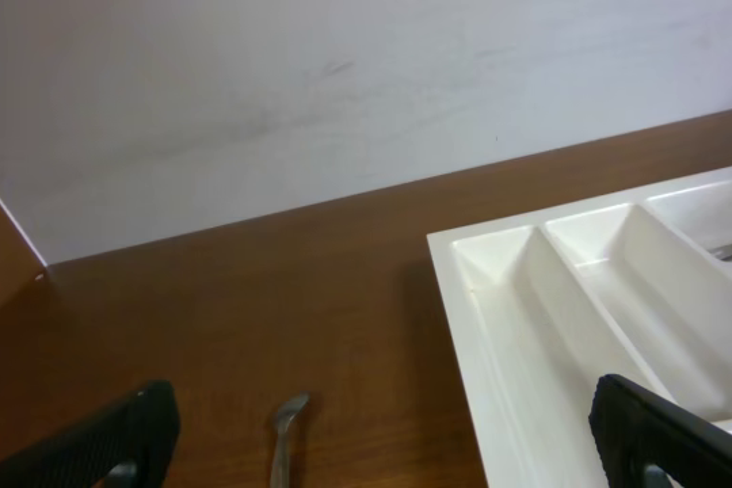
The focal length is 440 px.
The sideways and vertical offset from the gripper's axis to the spoon is 6.6 centimeters to the left and 17.2 centimeters down.
The approach depth from the fingertips to the spoon is about 16.7 centimeters.
